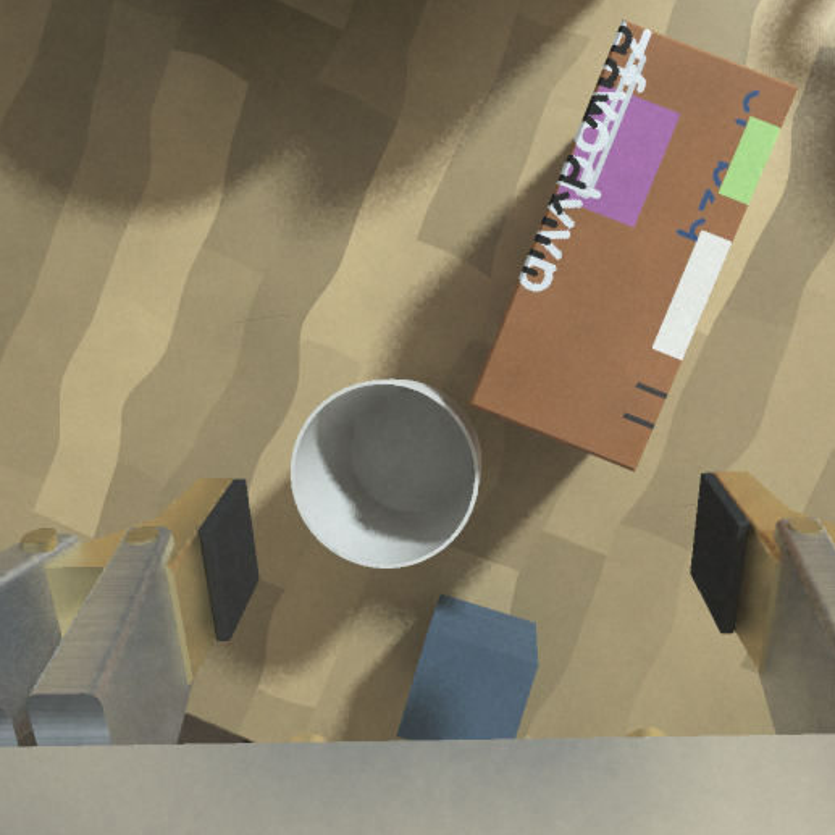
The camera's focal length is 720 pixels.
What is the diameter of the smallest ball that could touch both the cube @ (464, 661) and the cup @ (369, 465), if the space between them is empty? ~25 mm
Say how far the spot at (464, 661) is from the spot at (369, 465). ~68 mm
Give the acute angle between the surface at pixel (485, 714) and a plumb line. ~90 degrees
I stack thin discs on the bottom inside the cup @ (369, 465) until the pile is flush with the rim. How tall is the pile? ~47 mm
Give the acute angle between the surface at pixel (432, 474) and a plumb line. ~90 degrees
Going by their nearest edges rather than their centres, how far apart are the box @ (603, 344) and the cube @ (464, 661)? ~66 mm
